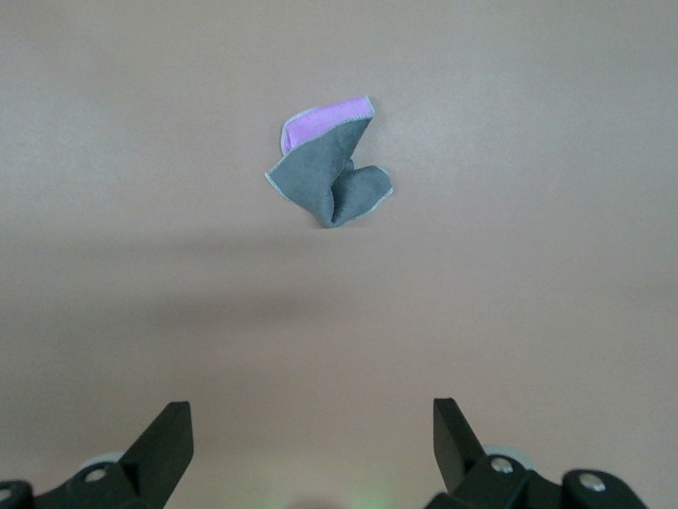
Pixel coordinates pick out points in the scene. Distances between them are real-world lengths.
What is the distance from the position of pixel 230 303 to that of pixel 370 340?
221 mm

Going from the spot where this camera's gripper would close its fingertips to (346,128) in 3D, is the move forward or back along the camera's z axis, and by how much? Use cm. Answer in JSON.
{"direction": "forward", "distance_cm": 36.8}

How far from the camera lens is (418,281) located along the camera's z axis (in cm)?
61.6

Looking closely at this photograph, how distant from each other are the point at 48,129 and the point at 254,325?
39.9 cm

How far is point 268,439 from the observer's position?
666mm

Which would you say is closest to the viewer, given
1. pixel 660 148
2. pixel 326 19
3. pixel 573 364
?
pixel 326 19

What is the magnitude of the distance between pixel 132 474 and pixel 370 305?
520 mm

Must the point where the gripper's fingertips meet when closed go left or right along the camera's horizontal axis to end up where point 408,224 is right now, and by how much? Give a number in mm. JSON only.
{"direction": "right", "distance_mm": 108}

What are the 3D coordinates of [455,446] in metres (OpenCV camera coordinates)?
(0.033, 0.056, 0.120)

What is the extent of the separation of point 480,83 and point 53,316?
714 mm

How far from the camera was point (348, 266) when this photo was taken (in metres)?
0.611

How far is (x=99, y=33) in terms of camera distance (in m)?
0.543

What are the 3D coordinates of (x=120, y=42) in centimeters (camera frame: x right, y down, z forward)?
(-29.8, -28.6, 54.5)

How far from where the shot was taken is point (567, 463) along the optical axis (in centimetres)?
68.1

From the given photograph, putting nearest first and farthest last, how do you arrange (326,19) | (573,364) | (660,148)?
(326,19)
(660,148)
(573,364)

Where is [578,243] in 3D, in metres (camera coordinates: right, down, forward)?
(0.353, -0.019, 0.606)

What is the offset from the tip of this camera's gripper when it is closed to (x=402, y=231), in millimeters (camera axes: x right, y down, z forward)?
(99, -96, 438)

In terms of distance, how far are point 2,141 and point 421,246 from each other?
609mm

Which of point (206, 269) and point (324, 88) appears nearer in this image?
point (324, 88)

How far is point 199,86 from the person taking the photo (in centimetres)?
55.8

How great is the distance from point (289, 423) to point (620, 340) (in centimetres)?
54.0

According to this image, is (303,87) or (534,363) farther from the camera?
(534,363)

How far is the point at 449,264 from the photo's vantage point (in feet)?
2.005

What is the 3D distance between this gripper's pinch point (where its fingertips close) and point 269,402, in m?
0.529

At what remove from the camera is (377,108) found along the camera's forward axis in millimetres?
566

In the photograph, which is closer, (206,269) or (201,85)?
(201,85)

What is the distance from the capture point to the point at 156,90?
55.8 centimetres
